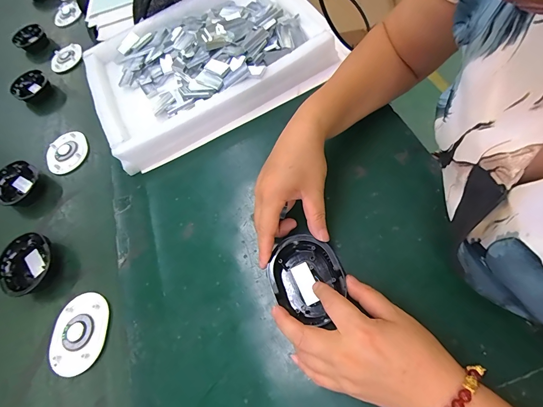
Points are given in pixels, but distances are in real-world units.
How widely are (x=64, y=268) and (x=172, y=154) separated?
0.701 ft

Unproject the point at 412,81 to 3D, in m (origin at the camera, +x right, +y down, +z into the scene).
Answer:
(0.179, -0.155, 0.386)

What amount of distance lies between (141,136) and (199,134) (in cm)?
7.8

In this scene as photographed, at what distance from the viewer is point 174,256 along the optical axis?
0.376 metres

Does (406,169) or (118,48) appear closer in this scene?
(406,169)

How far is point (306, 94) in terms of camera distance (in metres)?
0.451

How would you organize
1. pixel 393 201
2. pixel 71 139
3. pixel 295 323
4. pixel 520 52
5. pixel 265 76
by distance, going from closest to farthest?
1. pixel 520 52
2. pixel 295 323
3. pixel 393 201
4. pixel 265 76
5. pixel 71 139

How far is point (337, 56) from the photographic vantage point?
45.8cm

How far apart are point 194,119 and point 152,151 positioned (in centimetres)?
7.7

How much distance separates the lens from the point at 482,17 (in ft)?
0.667

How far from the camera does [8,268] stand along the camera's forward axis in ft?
1.350

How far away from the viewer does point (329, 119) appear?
1.045 feet

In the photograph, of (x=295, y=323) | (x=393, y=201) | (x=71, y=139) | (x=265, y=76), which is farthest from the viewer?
(x=71, y=139)

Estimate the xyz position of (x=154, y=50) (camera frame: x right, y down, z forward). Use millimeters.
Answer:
(-203, -265, 526)

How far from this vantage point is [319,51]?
0.438m

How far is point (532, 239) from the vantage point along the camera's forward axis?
7.41 inches

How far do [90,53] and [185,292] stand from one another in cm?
46.1

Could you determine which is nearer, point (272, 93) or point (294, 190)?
point (294, 190)

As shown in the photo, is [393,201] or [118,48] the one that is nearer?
[393,201]

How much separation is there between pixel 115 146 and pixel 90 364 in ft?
0.889

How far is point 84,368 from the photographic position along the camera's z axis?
34.0cm

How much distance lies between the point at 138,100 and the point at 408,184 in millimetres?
430

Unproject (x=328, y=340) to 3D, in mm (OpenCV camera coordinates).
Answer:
(47, 113, 251)
